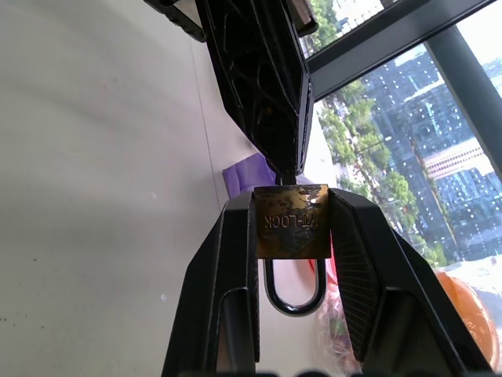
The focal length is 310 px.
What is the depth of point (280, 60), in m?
0.10
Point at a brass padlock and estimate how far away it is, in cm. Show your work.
Pixel: (292, 212)
Edge pixels: (291, 185), (294, 258)
Size in the image = √((294 - 291)² + (258 - 185)²) = 73 px
True size ≈ 2.3 cm
Distance from the camera = focal length · true size / size in the image = 310 · 2.3 / 73 = 9.8 cm
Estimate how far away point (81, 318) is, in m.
0.19
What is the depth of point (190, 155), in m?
0.37
